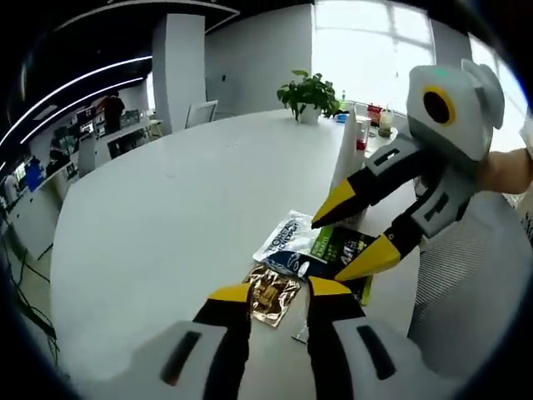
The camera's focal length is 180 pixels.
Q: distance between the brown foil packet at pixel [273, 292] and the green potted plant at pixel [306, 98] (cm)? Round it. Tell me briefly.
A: Looks like 96 cm.
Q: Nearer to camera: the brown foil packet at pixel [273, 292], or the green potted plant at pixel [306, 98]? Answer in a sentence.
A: The brown foil packet is in front.
